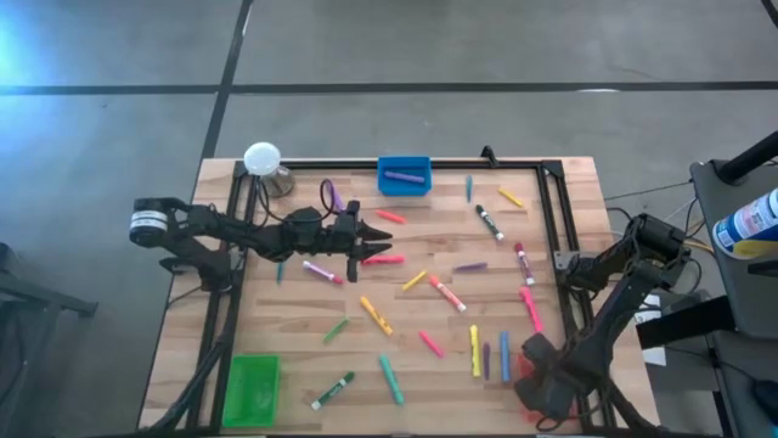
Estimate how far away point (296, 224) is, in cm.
77.7
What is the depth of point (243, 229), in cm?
77.3
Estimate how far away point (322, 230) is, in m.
0.855
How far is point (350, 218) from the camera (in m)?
0.816
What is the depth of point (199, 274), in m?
0.887
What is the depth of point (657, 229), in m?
0.658
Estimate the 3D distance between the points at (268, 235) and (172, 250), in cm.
18.5
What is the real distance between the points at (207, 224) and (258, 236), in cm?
11.5
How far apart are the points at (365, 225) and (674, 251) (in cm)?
58.0
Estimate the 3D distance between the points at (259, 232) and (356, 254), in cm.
20.8
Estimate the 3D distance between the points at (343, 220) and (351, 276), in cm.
12.0
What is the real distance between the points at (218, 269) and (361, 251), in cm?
34.6
